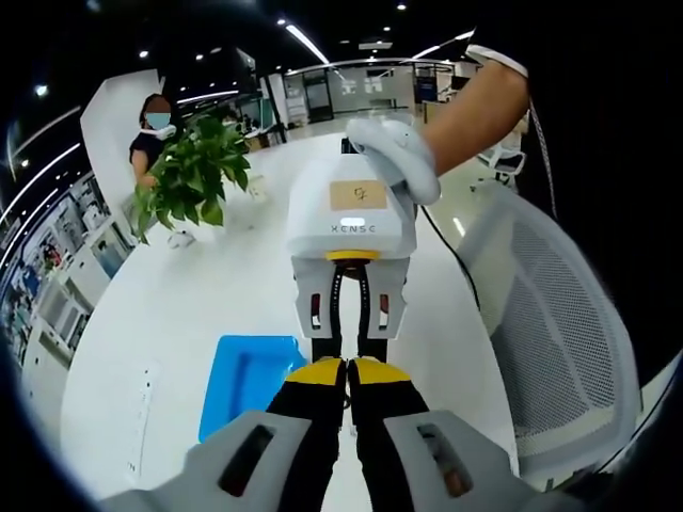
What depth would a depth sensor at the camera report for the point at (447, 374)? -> Looks like 0.244 m.
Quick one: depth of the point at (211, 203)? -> Its depth is about 0.467 m.
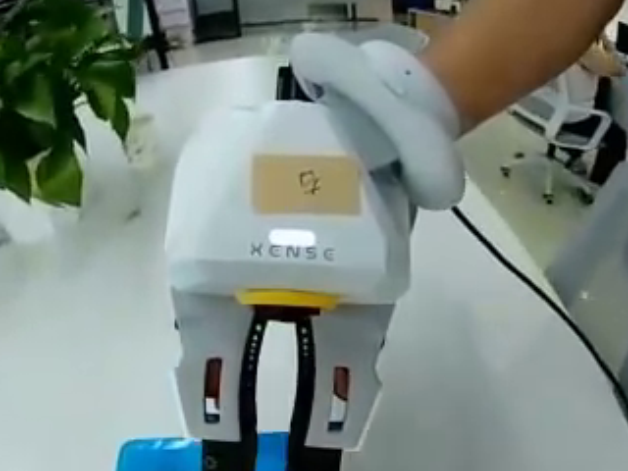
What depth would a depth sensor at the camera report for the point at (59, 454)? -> Looks like 0.240 m.
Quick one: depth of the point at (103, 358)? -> Its depth is about 0.324 m.
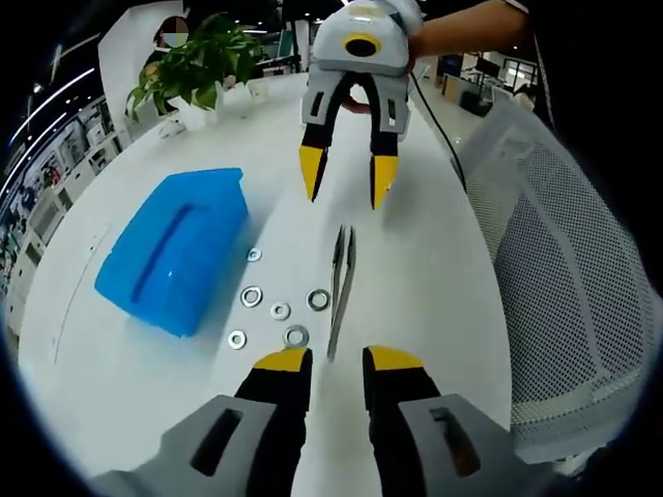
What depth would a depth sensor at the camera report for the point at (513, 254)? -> Looks like 0.204 m.
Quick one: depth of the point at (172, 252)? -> Its depth is about 0.194 m.
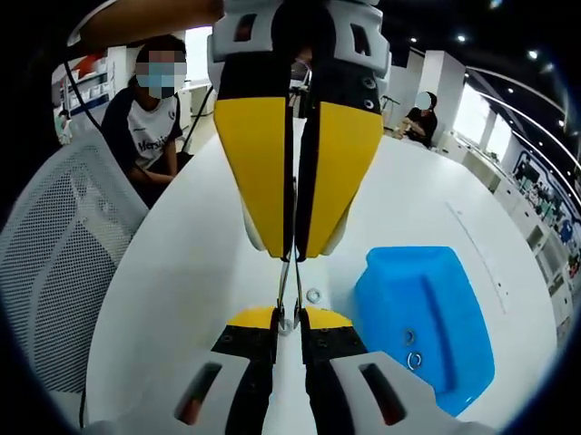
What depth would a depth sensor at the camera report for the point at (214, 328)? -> Looks like 0.135 m.
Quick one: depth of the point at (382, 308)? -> Its depth is about 0.120 m.
